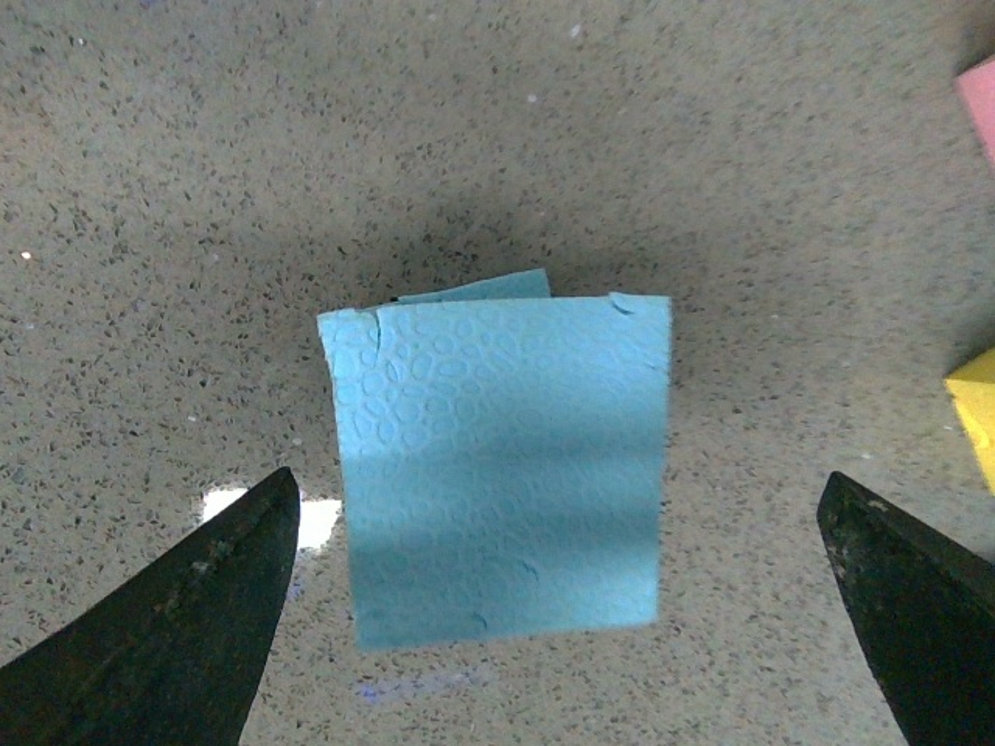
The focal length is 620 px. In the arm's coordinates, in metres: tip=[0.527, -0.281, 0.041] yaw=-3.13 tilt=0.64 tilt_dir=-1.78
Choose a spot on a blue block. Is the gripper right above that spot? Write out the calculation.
Blue block: pixel (502, 420)
Where the gripper would land: (544, 509)
Gap right in the image ≈ -0.008 m
Gap up in the image ≈ 0.015 m
Image right, in the arm's axes = (cos(yaw), sin(yaw)) = (cos(-3.13), sin(-3.13)) = (-1.000, -0.012)
Image up, in the arm's axes = (-sin(yaw), cos(yaw)) = (0.012, -1.000)
Move = gap right × image right + gap up × image up = -0.008 × (-1.000, -0.012) + 0.015 × (0.012, -1.000) = (0.008, -0.015) m
Target = tip + move = (0.527, -0.281) + (0.008, -0.015) = (0.535, -0.296) m
Distance to move = √(0.008² + (-0.015)²) = 0.017 m
Lined up (within 0.02 m)? 0.017 < 0.02, so yes
